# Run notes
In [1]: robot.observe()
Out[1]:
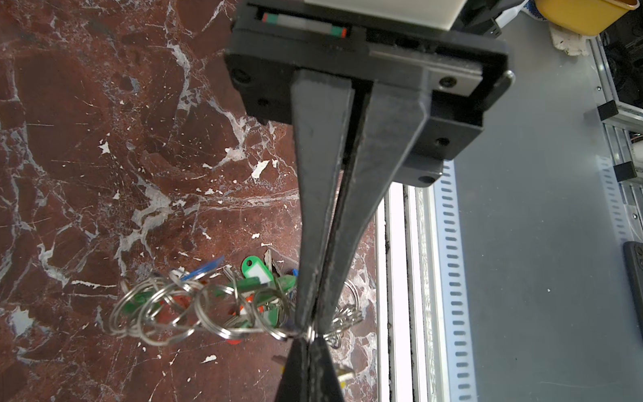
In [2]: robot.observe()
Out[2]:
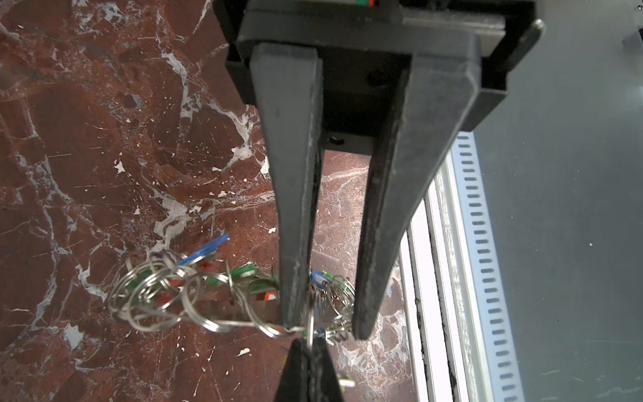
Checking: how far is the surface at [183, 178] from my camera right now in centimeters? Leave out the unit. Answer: 29.7
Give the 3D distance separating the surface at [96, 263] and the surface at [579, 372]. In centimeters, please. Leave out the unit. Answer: 55.7
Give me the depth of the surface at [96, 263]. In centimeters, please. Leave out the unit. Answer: 26.3
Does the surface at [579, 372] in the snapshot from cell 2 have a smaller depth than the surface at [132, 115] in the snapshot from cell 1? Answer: nope
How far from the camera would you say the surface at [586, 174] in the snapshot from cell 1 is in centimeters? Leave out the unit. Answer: 51.2
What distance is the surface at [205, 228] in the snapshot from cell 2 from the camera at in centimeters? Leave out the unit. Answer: 29.1
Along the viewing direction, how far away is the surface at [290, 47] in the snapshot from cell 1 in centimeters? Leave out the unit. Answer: 9.3
